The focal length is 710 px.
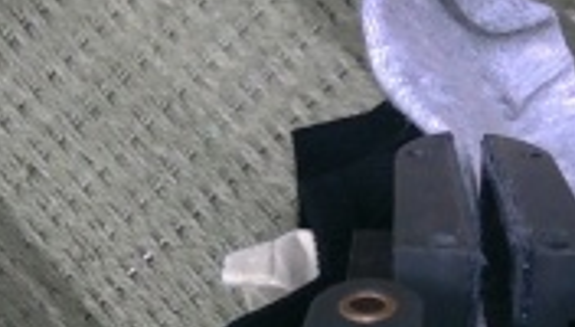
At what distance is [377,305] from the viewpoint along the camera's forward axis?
74 mm

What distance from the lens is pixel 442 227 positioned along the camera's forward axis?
0.083 meters

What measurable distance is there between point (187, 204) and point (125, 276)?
42 mm

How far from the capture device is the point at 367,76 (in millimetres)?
326

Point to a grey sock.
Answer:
[481,60]

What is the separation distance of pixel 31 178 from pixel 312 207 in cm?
15.1

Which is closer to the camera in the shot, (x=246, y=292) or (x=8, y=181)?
(x=246, y=292)

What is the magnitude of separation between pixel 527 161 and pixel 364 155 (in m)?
0.196

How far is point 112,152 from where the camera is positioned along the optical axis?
0.349 m

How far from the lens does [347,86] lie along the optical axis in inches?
12.90

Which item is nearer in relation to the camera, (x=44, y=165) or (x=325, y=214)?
(x=325, y=214)

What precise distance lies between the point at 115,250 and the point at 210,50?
0.102 meters

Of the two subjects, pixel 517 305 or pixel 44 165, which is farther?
pixel 44 165

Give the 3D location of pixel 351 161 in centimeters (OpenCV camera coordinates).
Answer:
(2.8, -0.1, 29.9)

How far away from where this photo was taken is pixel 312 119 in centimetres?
32.9

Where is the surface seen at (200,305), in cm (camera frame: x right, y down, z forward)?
(-3.7, 6.3, 32.8)

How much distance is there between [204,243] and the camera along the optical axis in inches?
13.09

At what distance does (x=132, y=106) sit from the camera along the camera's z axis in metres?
0.350
